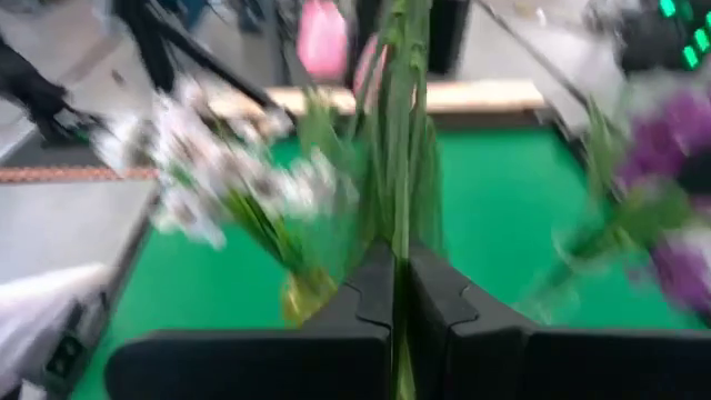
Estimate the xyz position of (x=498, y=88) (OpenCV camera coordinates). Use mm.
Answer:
(337, -262, 843)

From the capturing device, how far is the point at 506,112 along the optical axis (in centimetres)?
75.8

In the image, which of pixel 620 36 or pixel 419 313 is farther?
pixel 620 36

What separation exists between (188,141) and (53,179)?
89.66 inches

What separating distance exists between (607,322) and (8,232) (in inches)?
88.31

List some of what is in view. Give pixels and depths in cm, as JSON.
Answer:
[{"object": "yellow vase", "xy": [302, 299], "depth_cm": 33.4}, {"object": "white spray", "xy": [211, 167], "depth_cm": 20.9}]

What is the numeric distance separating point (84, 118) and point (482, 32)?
3434 mm

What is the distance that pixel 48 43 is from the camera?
3094mm

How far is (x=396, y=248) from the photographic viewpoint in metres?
0.10

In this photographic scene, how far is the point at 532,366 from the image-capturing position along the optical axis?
37mm

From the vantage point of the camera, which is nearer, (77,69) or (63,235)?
(63,235)

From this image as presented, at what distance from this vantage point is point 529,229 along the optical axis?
0.53 metres

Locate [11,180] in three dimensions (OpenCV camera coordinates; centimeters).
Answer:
(-183.8, -10.1, 190.2)

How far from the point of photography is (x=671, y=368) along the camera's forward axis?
0.03 metres

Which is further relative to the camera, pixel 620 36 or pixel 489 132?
pixel 620 36

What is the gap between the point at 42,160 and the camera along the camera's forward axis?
2027 millimetres

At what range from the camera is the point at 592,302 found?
1.454ft

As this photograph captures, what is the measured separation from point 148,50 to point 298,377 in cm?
70.2
